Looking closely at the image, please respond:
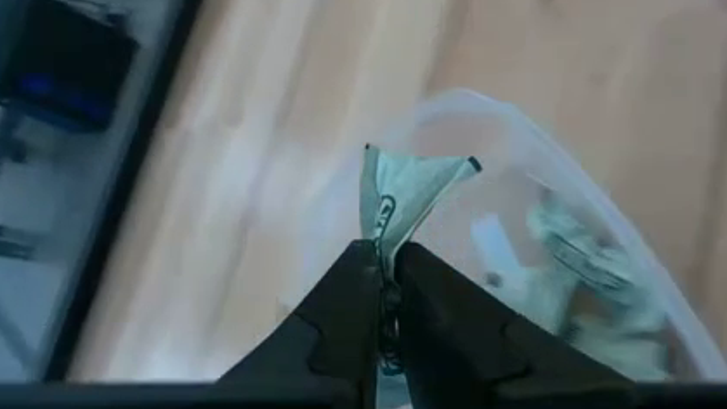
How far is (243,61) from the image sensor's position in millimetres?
348

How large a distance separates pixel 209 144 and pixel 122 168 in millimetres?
86

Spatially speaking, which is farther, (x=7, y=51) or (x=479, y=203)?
(x=7, y=51)

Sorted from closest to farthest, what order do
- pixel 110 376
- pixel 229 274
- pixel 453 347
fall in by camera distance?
1. pixel 453 347
2. pixel 229 274
3. pixel 110 376

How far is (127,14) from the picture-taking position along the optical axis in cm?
252.7

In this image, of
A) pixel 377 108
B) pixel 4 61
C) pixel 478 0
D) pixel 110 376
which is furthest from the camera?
pixel 4 61

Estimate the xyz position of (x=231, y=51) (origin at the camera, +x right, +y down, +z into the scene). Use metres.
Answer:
(-0.087, -0.101, 0.361)

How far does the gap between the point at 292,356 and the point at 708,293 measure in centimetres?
14.4

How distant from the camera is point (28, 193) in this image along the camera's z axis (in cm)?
274.7

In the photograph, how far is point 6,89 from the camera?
2042 millimetres

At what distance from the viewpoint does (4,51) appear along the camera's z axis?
2053mm

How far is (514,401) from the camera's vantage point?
2.12 inches

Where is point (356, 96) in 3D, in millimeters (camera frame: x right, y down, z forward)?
(-4, -54, 275)

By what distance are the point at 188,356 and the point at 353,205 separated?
0.130 m

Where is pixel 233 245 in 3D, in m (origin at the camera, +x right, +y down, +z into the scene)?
(-0.071, 0.022, 0.305)

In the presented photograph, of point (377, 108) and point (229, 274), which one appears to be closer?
point (377, 108)

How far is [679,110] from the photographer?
179 millimetres

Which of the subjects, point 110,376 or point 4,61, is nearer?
point 110,376

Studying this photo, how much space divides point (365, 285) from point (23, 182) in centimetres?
328.3

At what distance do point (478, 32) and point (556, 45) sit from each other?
37 millimetres

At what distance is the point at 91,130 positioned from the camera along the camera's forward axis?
233.6 centimetres

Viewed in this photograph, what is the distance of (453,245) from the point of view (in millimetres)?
218

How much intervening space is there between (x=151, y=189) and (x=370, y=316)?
13.23 inches
